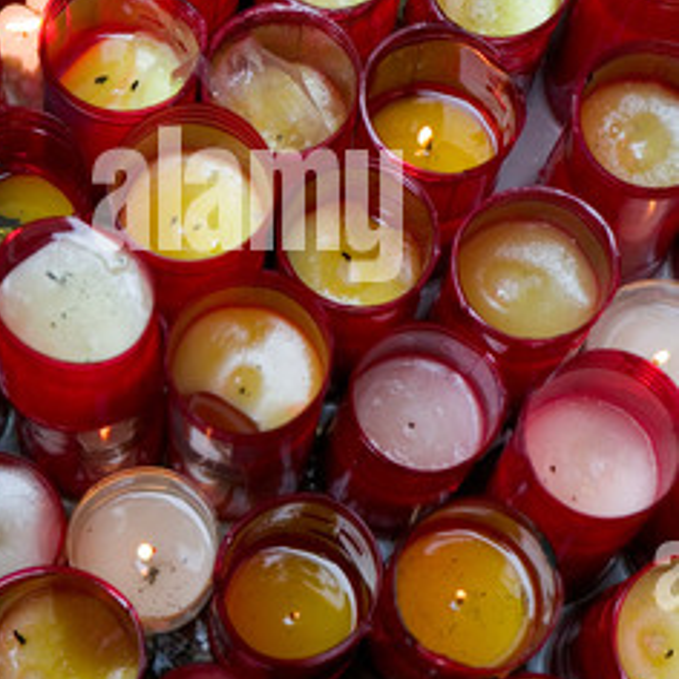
Prompt: How much distance separates the camera from point (24, 608)?
Response: Point (24, 608) is at a depth of 76.5 centimeters.

Prompt: Tell me the distance from the viewpoint to the short candle cup at pixel (79, 349).
Response: The distance between the lens and the short candle cup at pixel (79, 349) is 76.0 centimeters.

Prompt: Point (516, 530) is less than 32 centimeters from camera, true?
Response: No

Prompt: What's the camera's distance to point (99, 389)?
Response: The depth of point (99, 389) is 76.0 centimeters.

Prompt: Depth to point (44, 128), please.
Response: Point (44, 128) lies at roughly 80.4 centimeters from the camera.

